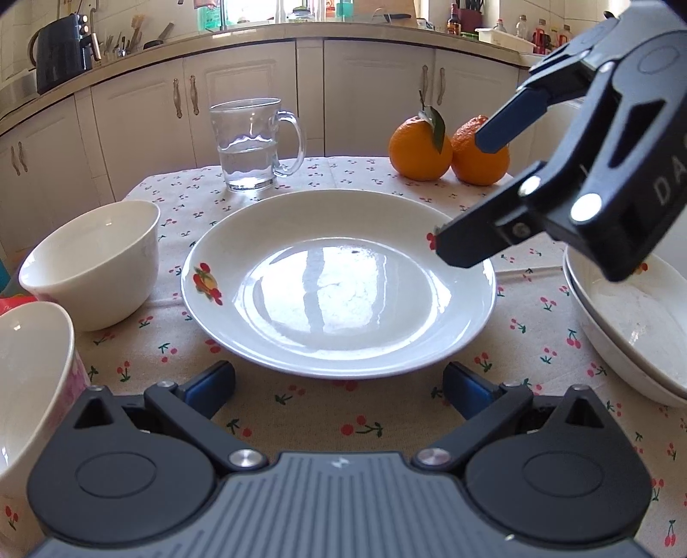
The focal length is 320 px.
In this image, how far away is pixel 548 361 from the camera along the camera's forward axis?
161 mm

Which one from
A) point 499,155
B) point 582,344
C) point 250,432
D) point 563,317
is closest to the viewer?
point 250,432

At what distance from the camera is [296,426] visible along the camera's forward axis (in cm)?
13.6

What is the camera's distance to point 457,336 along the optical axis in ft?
0.465

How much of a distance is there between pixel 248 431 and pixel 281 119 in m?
0.300

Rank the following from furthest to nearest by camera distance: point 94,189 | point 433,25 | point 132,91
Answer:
point 433,25 > point 94,189 > point 132,91

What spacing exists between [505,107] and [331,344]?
0.557 feet

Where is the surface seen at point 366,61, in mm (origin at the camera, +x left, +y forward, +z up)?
(-87, 870, 756)

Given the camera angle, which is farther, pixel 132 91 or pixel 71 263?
pixel 132 91

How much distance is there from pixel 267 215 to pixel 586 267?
264 mm

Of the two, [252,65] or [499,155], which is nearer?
[499,155]

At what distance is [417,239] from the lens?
9.19 inches

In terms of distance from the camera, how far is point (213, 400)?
0.116 meters

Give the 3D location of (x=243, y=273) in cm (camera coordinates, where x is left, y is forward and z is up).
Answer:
(6.5, 20.9, 1.1)

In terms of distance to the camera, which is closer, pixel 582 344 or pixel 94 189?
pixel 582 344

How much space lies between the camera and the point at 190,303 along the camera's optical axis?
14.5cm

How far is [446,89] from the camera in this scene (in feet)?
3.128

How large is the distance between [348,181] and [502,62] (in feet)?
3.555

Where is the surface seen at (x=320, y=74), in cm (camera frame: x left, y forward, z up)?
(6.5, 88.4, 70.4)

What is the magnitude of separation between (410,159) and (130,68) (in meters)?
1.028

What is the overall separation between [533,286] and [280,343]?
192 mm

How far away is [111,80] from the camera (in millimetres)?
715

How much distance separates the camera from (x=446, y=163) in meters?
0.353
